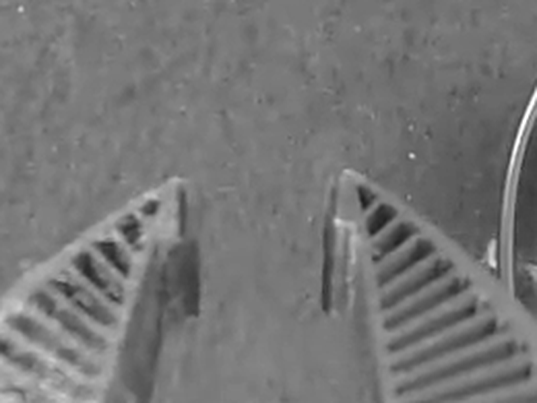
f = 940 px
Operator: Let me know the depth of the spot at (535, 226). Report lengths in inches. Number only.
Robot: 6.9
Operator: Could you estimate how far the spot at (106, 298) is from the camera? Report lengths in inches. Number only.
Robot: 4.1
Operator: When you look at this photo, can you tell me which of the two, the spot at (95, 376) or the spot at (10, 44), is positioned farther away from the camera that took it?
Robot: spot at (10, 44)
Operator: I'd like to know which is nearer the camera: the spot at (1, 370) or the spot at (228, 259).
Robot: spot at (1, 370)
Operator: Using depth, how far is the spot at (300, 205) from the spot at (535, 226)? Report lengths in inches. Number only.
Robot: 1.7
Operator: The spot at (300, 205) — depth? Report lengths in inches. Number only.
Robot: 7.1
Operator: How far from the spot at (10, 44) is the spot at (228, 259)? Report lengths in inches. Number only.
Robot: 2.5
